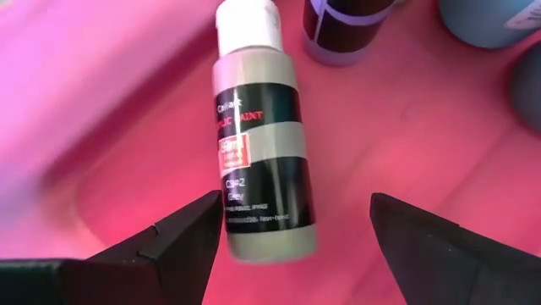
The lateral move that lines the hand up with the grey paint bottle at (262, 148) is 0.5 inches to the left.
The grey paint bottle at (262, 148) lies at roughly 3.7 inches from the camera.
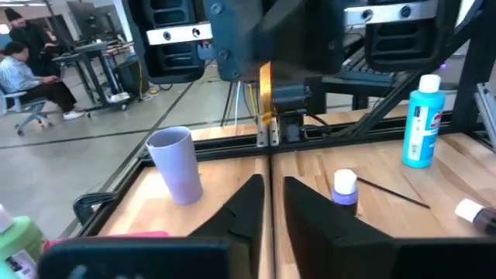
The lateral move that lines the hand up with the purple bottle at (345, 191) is 4.3 inches to the right.
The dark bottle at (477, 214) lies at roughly 12.8 inches from the camera.
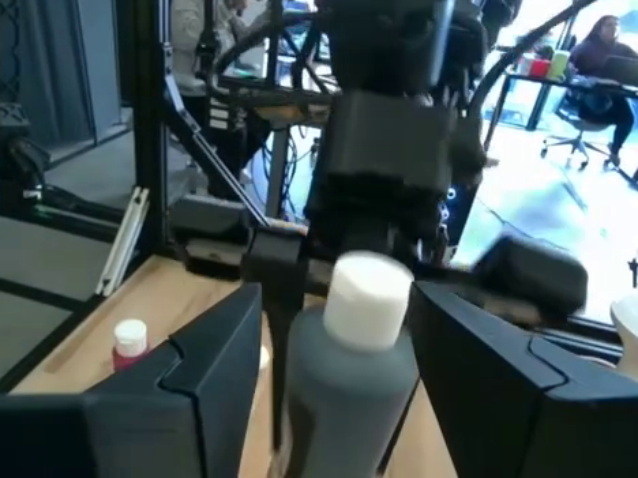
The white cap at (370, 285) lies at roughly 3.8 inches from the camera.
